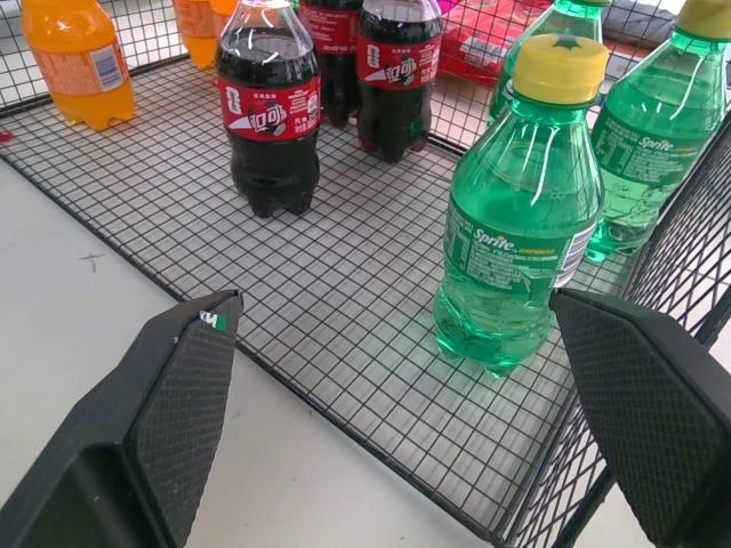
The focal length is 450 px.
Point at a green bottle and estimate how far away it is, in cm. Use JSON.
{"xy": [520, 218], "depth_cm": 16.9}
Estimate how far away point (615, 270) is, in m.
0.310
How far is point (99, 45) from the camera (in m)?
0.341
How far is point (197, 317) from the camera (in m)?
0.076
